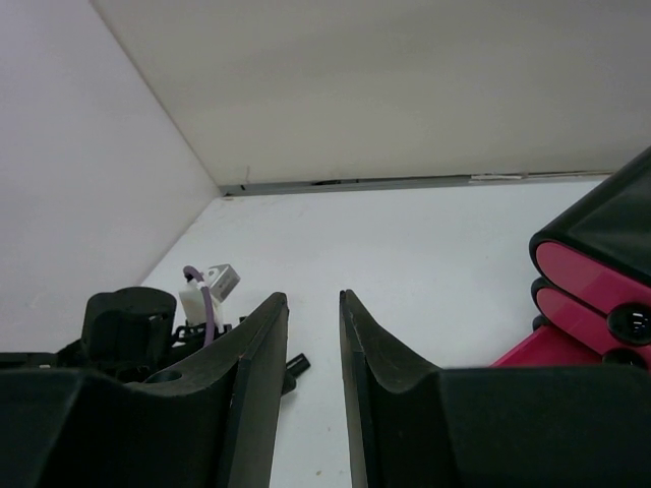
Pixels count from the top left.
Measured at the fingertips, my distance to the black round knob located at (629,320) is 234 mm.
